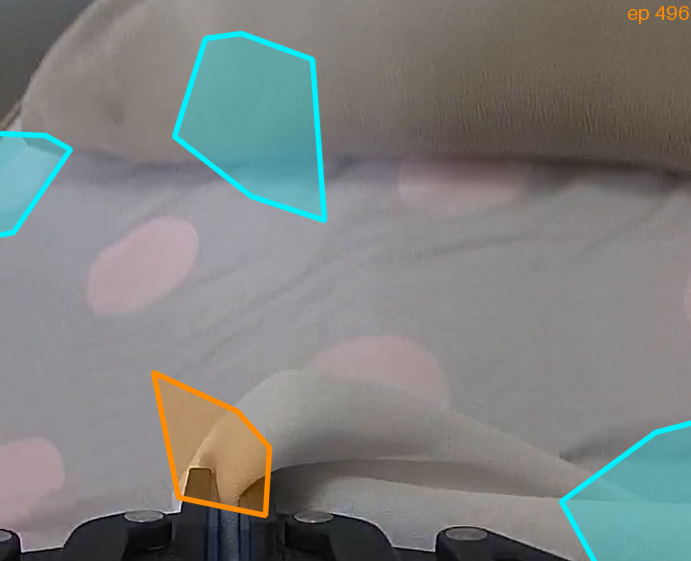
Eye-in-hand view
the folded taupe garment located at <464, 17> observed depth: 37.3 cm.
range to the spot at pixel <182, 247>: 40.6 cm.
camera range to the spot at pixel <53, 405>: 36.1 cm.
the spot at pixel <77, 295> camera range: 40.9 cm.
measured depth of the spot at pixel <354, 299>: 35.2 cm.
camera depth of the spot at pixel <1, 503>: 32.8 cm.
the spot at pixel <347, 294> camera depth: 35.6 cm.
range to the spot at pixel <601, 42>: 34.3 cm.
